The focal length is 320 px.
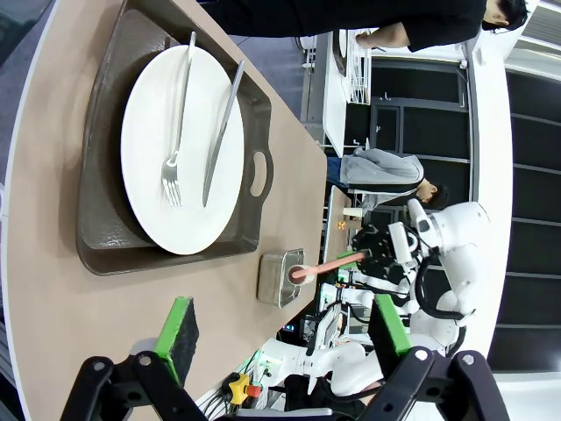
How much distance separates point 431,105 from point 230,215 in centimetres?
460.1

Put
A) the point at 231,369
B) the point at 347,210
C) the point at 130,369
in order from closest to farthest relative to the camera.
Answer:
the point at 130,369 → the point at 231,369 → the point at 347,210

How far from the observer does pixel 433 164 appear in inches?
160.61

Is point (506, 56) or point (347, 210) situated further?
point (506, 56)

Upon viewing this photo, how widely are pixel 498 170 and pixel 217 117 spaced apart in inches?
169.04

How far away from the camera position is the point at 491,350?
343.4 centimetres

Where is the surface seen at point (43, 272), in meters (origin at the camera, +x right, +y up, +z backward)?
(-0.198, -0.048, -0.212)

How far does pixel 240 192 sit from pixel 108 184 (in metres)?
0.286

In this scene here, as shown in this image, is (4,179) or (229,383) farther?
(229,383)

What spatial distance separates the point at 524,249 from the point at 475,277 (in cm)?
397.6

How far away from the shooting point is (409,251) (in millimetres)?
587

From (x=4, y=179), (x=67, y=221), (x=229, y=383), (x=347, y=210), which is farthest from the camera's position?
(x=347, y=210)

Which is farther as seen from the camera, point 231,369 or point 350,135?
point 350,135

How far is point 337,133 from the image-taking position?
1.569 m

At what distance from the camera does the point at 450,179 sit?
13.041ft

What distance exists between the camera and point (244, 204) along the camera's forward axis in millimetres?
563

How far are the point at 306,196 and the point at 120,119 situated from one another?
0.754 m

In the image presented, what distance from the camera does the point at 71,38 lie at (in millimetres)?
206

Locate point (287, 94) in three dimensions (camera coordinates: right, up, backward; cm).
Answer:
(9.3, 134.4, -337.2)

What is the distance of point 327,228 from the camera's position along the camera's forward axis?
223.3 cm

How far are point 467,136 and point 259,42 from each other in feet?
10.528

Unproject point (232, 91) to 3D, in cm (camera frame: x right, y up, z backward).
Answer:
(-6.7, 17.7, -43.0)

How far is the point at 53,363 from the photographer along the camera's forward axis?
0.214m
